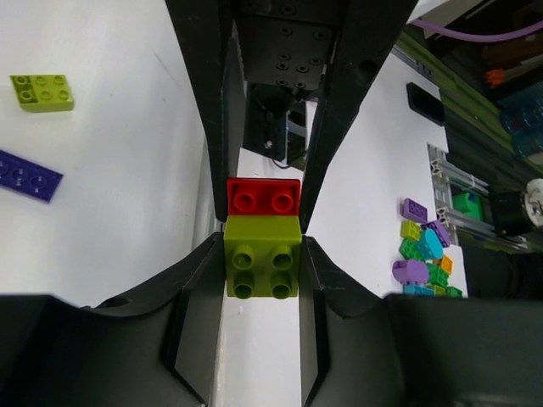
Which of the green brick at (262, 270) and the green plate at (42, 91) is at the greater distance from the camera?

green plate

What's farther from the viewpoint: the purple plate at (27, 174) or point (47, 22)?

point (47, 22)

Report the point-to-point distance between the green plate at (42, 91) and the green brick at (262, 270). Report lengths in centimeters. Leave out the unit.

32.2

